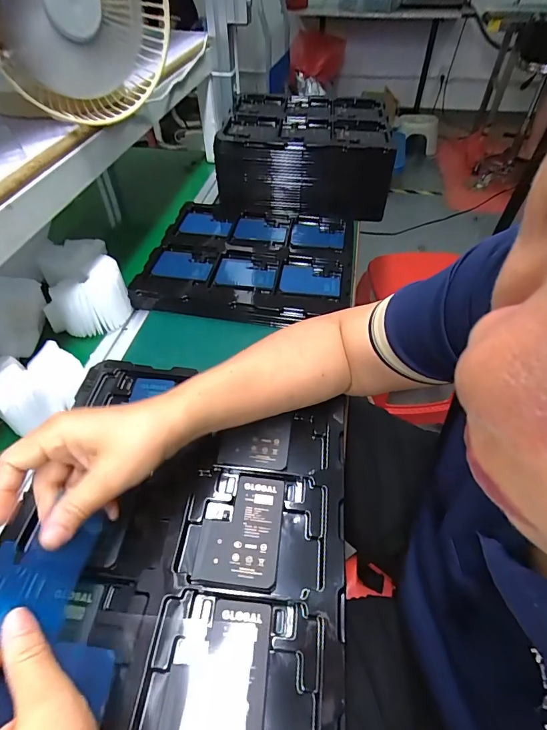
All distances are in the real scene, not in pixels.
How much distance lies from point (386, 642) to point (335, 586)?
230 mm

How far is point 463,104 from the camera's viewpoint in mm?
2251

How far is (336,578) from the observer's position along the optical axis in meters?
0.299

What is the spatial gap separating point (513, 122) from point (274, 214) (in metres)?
2.003

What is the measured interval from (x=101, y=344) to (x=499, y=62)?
2292mm

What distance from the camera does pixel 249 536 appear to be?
32.5cm

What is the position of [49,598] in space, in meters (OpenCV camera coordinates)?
(-0.171, 0.178, 0.294)

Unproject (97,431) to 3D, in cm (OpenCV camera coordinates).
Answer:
(-12.2, 4.6, 26.7)

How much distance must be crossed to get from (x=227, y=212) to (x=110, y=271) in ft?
0.898

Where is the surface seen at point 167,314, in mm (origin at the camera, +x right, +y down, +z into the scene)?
(-154, -74, 563)

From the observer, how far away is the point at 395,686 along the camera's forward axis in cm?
40.4

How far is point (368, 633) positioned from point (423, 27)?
2.447 m

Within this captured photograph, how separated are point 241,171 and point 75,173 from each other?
31.4cm

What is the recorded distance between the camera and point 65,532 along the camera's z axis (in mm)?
253

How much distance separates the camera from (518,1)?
64.84 inches

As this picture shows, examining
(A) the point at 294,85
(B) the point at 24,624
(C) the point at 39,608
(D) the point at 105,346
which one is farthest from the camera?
(A) the point at 294,85

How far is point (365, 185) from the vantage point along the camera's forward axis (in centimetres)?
67.6

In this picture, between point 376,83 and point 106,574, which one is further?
point 376,83

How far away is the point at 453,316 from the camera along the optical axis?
29.6 cm

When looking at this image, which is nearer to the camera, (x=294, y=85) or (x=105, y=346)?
(x=105, y=346)

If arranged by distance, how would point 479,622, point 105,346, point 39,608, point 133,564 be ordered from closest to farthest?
1. point 479,622
2. point 39,608
3. point 133,564
4. point 105,346

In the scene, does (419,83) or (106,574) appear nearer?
(106,574)

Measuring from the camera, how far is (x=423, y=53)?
79.02 inches
